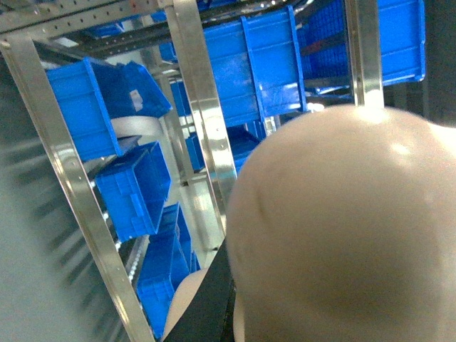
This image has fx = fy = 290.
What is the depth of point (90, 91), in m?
1.00
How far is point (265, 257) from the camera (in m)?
0.06
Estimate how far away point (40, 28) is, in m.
1.03
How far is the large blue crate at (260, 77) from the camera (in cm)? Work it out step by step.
Real size ≈ 32.7 cm
Edges: (247, 19), (269, 115)
Apparent size = √((269 - 247)² + (115 - 19)²) = 98 px
Distance from the camera = focal length × real size / apparent size = 290 × 32.7 / 98 = 96.8 cm
